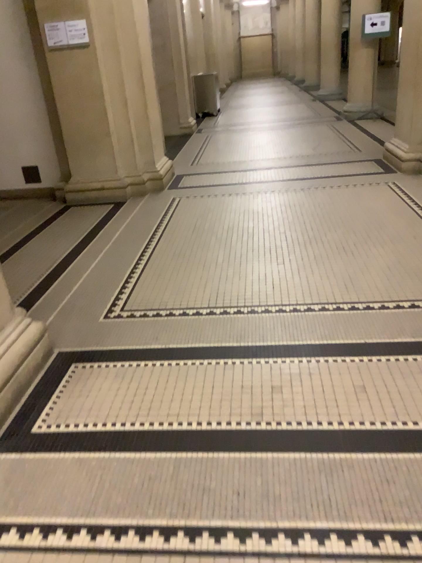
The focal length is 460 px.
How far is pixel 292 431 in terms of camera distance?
5.91ft

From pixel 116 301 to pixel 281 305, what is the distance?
1.05 m

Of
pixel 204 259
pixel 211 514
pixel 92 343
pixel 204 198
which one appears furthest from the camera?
pixel 204 198

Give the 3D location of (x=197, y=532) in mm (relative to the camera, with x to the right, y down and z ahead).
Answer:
(-38, 803, 1446)

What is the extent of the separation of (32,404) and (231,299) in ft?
4.22

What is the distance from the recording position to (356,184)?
491 cm

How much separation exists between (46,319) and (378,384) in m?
1.93

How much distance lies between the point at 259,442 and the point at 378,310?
3.85 ft

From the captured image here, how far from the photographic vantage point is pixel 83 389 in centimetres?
217

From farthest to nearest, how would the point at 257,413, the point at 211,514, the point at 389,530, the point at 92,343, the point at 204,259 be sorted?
the point at 204,259
the point at 92,343
the point at 257,413
the point at 211,514
the point at 389,530

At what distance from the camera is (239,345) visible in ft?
7.84

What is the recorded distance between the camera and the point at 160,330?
8.53 ft

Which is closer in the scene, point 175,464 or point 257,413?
point 175,464

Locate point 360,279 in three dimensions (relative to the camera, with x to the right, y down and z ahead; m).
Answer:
(0.95, 0.03, 2.93)

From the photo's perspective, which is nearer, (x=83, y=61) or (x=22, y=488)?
(x=22, y=488)

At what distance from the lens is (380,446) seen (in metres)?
1.71

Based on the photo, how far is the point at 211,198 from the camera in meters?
4.97

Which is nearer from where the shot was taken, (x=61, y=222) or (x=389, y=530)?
(x=389, y=530)

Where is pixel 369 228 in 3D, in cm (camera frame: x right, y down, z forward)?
(129, -38, 373)

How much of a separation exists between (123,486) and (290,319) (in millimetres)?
1315

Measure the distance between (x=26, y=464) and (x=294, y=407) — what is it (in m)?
1.08

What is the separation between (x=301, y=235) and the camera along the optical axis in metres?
3.74

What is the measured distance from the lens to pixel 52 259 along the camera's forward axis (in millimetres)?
3758
